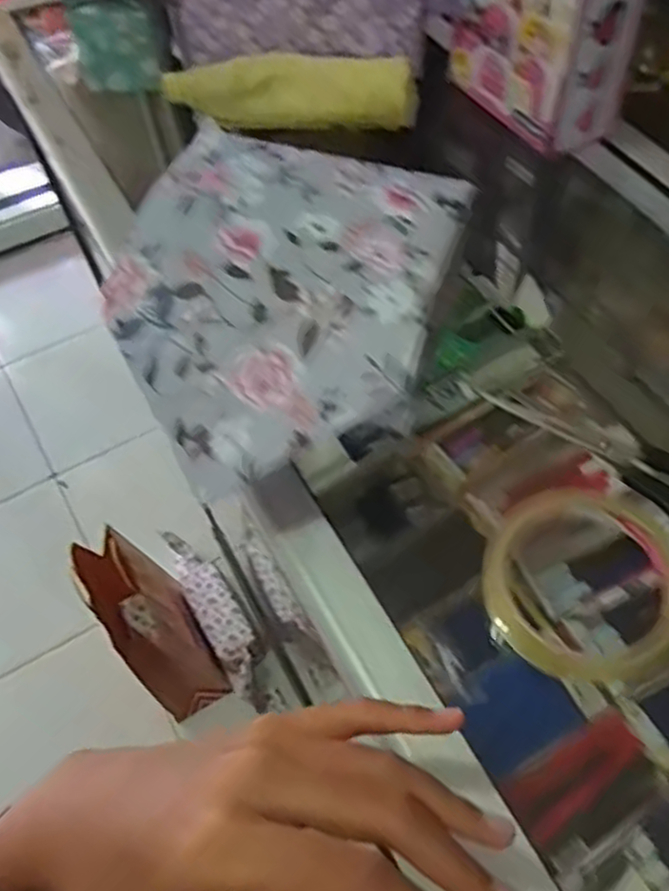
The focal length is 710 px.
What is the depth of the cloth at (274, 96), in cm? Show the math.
Edge pixels: (161, 90), (417, 91)
Physical size ≈ 18.7 cm
Size in the image = sqrt((417 - 161)^2 + (91 - 90)^2) = 256 px
Distance = focal length * physical size / size in the image = 710 * 18.7 / 256 = 51.9 cm
